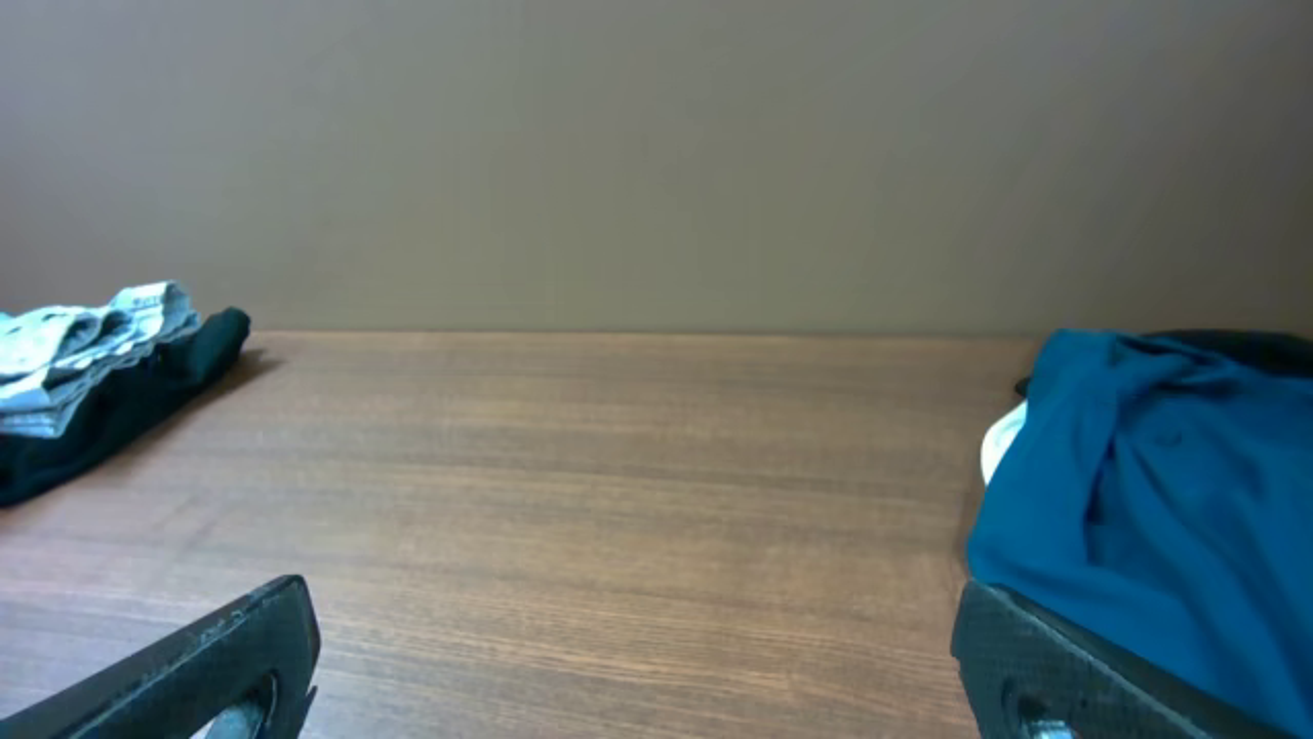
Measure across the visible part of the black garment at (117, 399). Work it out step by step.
Real size: about 5.1 cm
Edge pixels: (105, 378), (138, 435)
Apparent size = sqrt((138 - 105)^2 + (435 - 378)^2) = 66 px
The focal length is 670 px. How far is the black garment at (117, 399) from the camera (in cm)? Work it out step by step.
Depth = focal length * real size / apparent size = 670 * 5.1 / 66 = 51.8 cm
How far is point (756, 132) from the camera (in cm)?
54.5
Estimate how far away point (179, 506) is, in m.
0.445
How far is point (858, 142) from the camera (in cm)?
53.5
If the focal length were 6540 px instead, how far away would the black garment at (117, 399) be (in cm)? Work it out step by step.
Depth = focal length * real size / apparent size = 6540 * 5.1 / 66 = 505.4 cm
